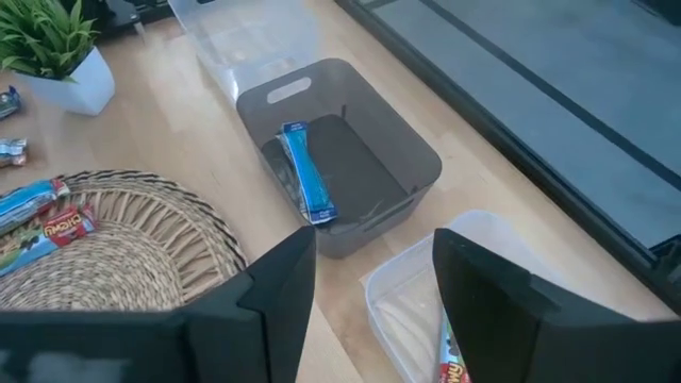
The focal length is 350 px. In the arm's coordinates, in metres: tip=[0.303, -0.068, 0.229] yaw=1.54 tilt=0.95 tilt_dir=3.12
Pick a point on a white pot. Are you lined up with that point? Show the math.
White pot: pixel (53, 48)
Going straight down, the gripper lands at: (352, 360)
Offset right in the picture ≈ -0.321 m
Offset up in the picture ≈ 0.286 m
Picture right, in the arm's axes = (cos(yaw), sin(yaw)) = (cos(1.54), sin(1.54)) = (0.031, 1.000)
Picture up, in the arm's axes = (-sin(yaw), cos(yaw)) = (-1.000, 0.031)
Move = offset right * picture right + offset up * picture up = -0.321 * (0.031, 1.000) + 0.286 * (-1.000, 0.031) = (-0.296, -0.312) m
Target = tip + move = (0.303, -0.068) + (-0.296, -0.312) = (0.007, -0.380) m
Length of the move = sqrt((-0.296)^2 + (-0.312)^2) = 0.430 m
Lined up (within 0.02 m)? 0.430 >= 0.02, so no
